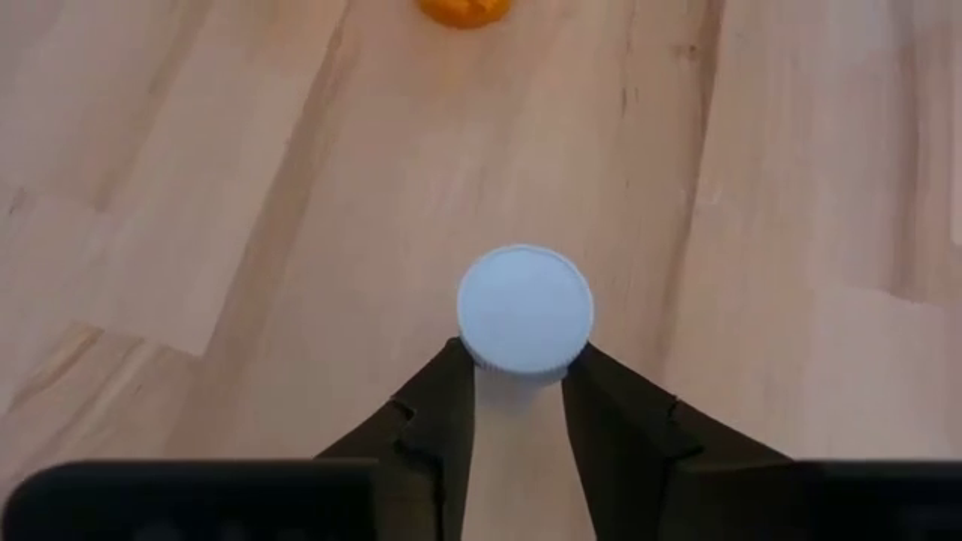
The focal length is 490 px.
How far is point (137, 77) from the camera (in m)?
0.17
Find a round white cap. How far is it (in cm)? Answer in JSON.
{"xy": [523, 307], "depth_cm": 9.1}
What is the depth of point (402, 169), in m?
0.17
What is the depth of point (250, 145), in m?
0.16
